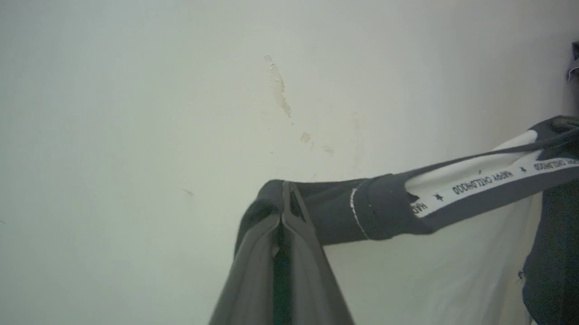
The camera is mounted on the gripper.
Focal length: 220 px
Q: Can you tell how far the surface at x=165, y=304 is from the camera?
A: 11.2 inches.
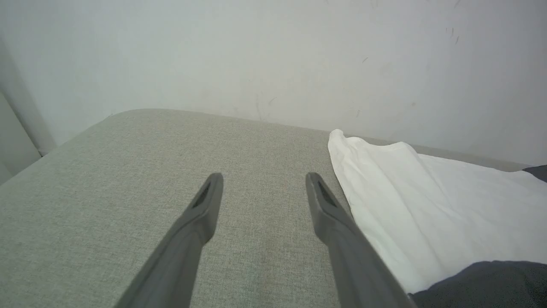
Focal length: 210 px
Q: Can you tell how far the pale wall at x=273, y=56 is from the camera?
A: 19.3 inches.
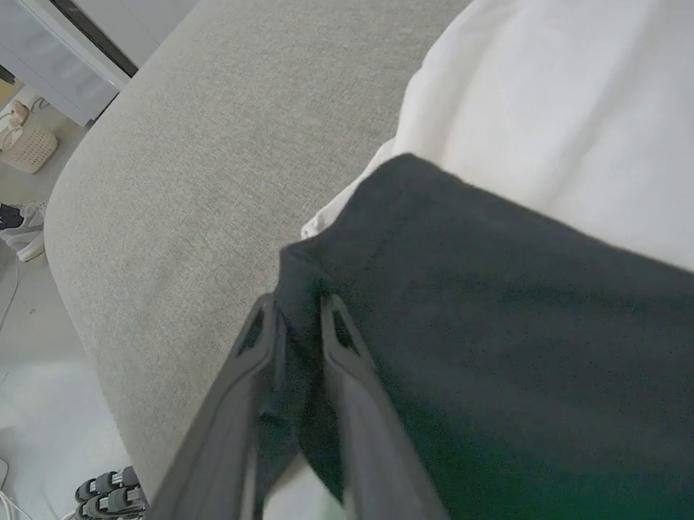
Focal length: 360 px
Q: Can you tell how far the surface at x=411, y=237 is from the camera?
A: 4.7 inches.
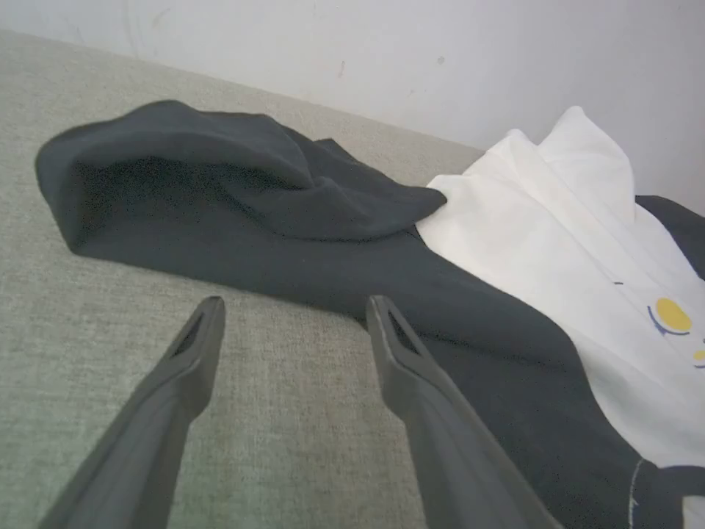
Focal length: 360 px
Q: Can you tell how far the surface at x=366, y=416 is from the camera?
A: 5.6 inches.
